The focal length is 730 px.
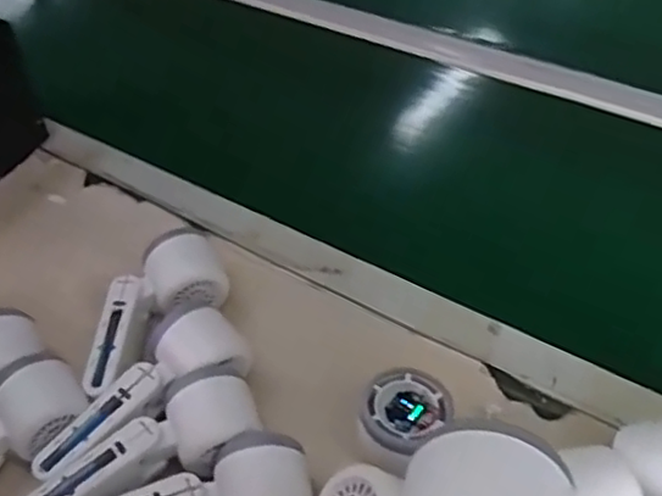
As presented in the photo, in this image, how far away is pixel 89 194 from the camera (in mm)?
644

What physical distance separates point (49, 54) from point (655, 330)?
96.0cm

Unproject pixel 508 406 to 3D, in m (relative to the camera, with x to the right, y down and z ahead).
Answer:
(0.119, 0.109, 0.530)

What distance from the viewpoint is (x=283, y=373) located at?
543mm

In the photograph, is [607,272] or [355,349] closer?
[355,349]

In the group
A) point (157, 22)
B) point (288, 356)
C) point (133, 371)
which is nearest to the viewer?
point (133, 371)

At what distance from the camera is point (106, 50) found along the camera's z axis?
46.05 inches

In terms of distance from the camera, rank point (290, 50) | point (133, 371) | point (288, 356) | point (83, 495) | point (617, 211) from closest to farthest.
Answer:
point (83, 495) → point (133, 371) → point (288, 356) → point (617, 211) → point (290, 50)

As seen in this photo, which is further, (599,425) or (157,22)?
(157,22)

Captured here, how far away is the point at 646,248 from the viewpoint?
0.66 metres

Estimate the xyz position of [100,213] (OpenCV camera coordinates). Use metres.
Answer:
(-0.206, -0.031, 0.632)

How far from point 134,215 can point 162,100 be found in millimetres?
641

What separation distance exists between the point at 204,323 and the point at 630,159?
0.39 meters

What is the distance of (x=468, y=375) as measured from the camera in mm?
542

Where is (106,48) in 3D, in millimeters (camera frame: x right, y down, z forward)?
(-372, -333, 1171)

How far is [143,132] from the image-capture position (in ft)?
4.00

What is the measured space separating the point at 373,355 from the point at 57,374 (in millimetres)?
228

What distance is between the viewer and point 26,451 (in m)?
0.46

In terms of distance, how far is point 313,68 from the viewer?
1.35 meters

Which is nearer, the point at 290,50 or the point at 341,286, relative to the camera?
the point at 341,286

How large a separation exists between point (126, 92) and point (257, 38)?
0.26 m

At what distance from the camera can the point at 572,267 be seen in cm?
67.5

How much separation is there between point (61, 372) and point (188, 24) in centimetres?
87.4
